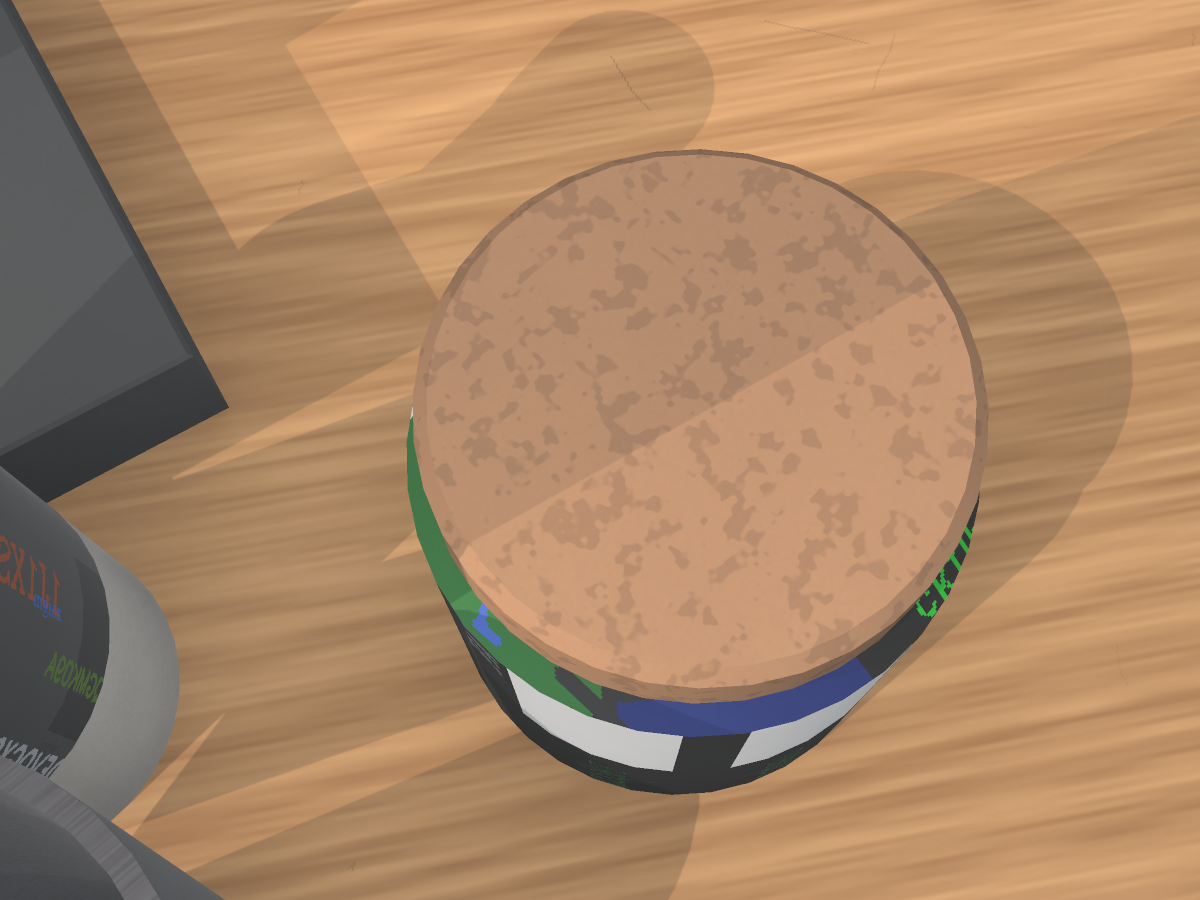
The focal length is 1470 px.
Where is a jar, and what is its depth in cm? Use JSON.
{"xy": [693, 462], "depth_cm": 18.3}
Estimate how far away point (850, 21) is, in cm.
31.7
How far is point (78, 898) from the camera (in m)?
0.236
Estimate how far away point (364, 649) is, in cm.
27.3
